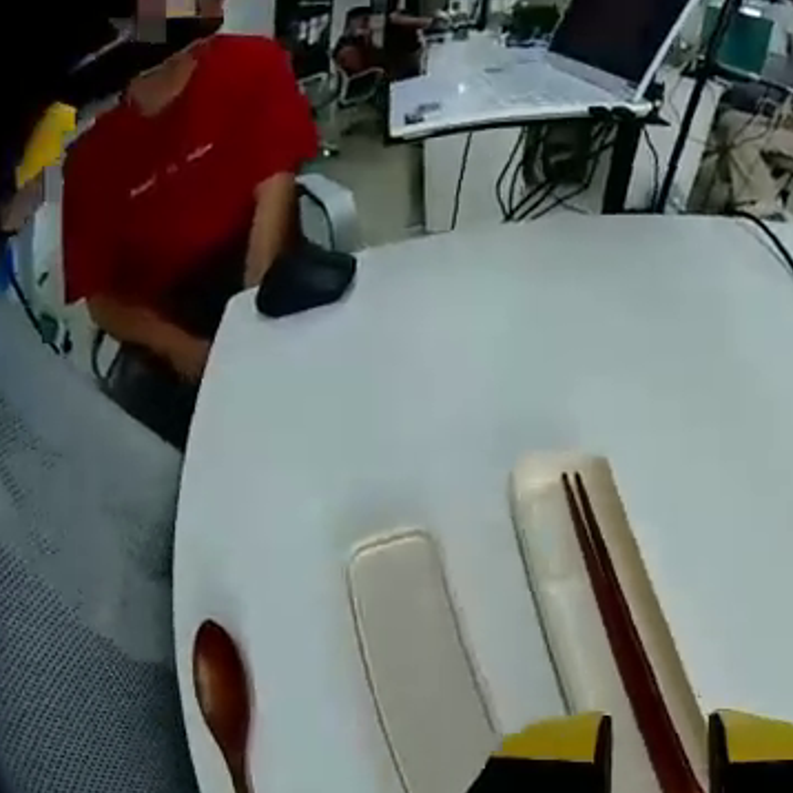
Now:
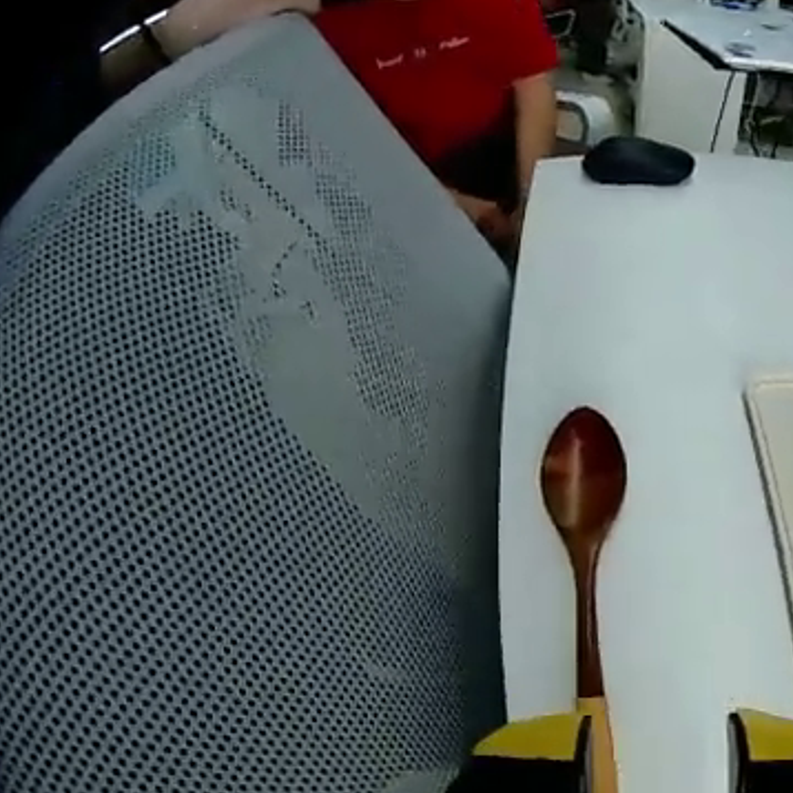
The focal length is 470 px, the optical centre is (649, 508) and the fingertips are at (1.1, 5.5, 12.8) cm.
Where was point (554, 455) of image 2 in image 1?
[196, 669]
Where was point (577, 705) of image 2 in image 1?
out of view
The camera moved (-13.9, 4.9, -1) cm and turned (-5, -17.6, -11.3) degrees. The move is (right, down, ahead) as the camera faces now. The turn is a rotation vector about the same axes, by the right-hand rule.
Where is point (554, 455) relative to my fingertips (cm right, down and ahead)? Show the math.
Match in image 1: (196, 669)
Lens distortion: too large to triangulate
Depth ≈ 21.7 cm
Right of the camera = (x − centre x) × depth / focal length = (554 − 649) × 21.7 / 470 = -4.4 cm
Down from the camera = (y − centre y) × depth / focal length = (455 − 508) × 21.7 / 470 = -2.4 cm
From the fingertips = (right, down, depth) − fingertips = (-4.4, -2.4, 21.7) − (1.1, 5.5, 12.8) = (-5.5, -7.9, 8.9) cm
Between the fingers? no
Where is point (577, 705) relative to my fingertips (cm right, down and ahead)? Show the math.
Match in image 1: out of view, so can't triangulate
Depth ≈ 18.5 cm
Right of the camera ≈ -3.1 cm
Down from the camera ≈ 8.4 cm
From the fingertips = (right, down, depth) − fingertips = (-3.1, 8.4, 18.5) − (1.1, 5.5, 12.8) = (-4.2, 2.9, 5.7) cm
Between the fingers? no
